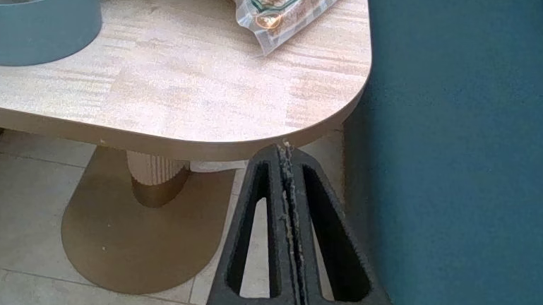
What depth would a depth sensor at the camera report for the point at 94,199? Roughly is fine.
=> 112cm
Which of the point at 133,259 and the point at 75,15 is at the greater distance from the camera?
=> the point at 133,259
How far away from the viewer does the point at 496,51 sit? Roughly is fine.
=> 106cm
